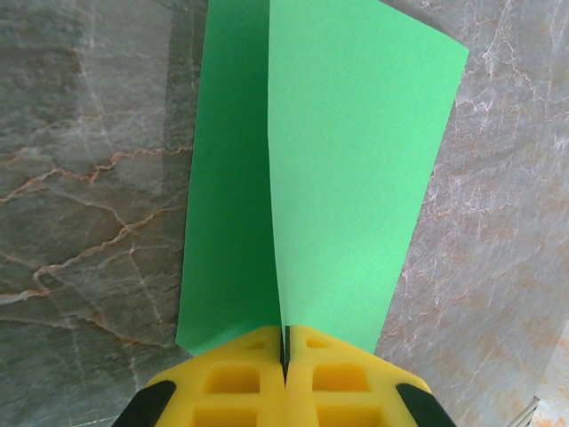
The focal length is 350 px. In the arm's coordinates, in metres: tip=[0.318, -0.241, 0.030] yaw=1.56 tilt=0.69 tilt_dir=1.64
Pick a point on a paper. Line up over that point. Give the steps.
Paper: at (347, 151)
Spot straight below the gripper: (258, 320)
Gap right in the image ≈ 0.035 m
Gap up in the image ≈ 0.045 m
Image right, in the arm's axes = (cos(yaw), sin(yaw)) = (cos(1.56), sin(1.56)) = (0.011, 1.000)
Image up, in the arm's axes = (-sin(yaw), cos(yaw)) = (-1.000, 0.011)
Move = gap right * image right + gap up * image up = 0.035 * (0.011, 1.000) + 0.045 * (-1.000, 0.011) = (-0.045, 0.035) m
New position = tip + move = (0.318, -0.241) + (-0.045, 0.035) = (0.273, -0.206) m
Distance to move = sqrt((-0.045)^2 + 0.035^2) = 0.057 m
Lined up to begin with (within 0.02 m)? 0.057 >= 0.02, so no
